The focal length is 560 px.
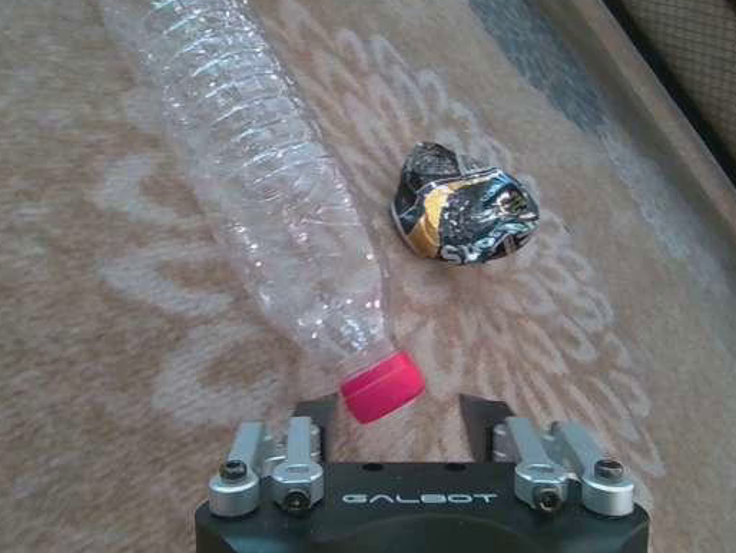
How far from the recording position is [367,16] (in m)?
0.480

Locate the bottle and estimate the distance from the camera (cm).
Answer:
(244, 154), 21.5 cm

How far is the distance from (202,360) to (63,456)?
58 millimetres

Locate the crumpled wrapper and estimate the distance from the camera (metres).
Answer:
(466, 205), 0.349 metres

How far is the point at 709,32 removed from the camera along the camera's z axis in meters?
1.586

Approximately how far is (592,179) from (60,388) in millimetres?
643

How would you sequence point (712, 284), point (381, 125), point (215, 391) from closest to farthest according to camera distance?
point (215, 391) < point (381, 125) < point (712, 284)

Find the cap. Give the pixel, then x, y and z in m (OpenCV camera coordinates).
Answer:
[383, 386], at (0.005, 0.039, 0.202)

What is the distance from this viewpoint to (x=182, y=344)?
20.9 centimetres

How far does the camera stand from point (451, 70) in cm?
55.0

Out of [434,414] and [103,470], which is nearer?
[103,470]

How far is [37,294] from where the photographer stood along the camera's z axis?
7.25 inches

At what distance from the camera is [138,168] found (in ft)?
0.777

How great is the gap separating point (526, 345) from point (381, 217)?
0.437 feet

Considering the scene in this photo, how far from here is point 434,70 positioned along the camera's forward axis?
518 mm

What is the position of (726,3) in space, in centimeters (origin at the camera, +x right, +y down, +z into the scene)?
(99.8, -76.0, 155.0)

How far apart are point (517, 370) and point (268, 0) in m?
0.297

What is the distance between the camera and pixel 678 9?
1622 millimetres

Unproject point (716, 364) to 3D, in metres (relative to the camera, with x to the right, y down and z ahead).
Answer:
(0.406, 0.103, 0.644)

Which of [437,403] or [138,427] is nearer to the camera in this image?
[138,427]
